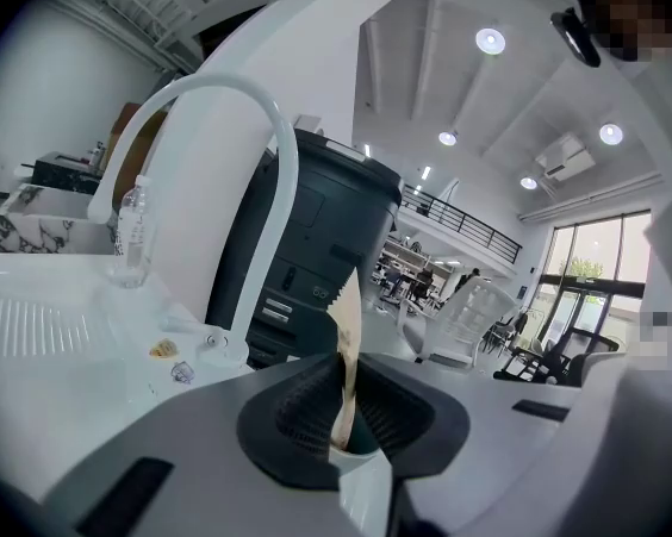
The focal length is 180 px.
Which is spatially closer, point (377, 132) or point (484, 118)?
point (484, 118)

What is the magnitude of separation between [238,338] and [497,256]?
695.4 cm

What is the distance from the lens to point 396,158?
526.3 cm

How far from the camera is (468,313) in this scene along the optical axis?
33.57 inches

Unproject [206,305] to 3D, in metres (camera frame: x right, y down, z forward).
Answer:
(-0.469, 0.134, 0.576)

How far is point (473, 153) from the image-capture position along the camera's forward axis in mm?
4024

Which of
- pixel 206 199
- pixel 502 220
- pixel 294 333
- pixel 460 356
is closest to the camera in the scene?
pixel 206 199

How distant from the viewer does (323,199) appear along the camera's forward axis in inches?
22.13

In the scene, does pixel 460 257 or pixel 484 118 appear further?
pixel 460 257

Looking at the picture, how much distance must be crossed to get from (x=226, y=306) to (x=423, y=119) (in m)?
6.420

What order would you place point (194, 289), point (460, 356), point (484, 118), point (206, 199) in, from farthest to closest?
point (484, 118)
point (460, 356)
point (194, 289)
point (206, 199)

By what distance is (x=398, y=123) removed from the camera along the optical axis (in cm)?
443.8

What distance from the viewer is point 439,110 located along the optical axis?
11.619 ft

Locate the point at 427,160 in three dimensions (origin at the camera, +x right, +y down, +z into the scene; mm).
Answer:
(2885, -3500, 4811)

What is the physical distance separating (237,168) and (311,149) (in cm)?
23.4

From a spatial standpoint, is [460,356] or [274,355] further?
[460,356]

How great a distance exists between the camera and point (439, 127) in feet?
13.031

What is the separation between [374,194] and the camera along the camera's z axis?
1.883ft

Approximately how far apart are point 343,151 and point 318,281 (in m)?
0.424

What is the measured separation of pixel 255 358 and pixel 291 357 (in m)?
0.142

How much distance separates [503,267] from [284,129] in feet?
23.383

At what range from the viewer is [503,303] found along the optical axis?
757 mm

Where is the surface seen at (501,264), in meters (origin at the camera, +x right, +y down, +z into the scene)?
(5.428, -0.095, 4.594)
